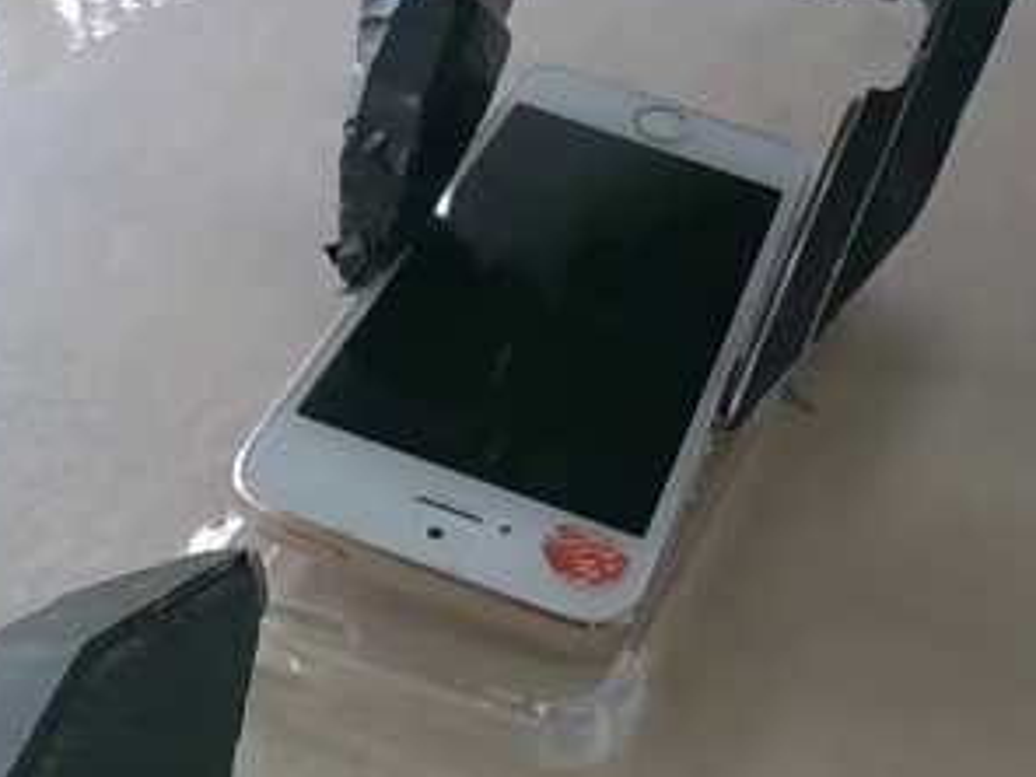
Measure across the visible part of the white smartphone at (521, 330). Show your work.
True size ≈ 5.5 cm
Opposite edges: (385, 274), (715, 411)
Size in the image = √((715 − 385)² + (411 − 274)²) = 357 px
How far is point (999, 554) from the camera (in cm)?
19.9
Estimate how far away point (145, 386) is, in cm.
20.6
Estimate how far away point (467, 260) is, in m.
0.215
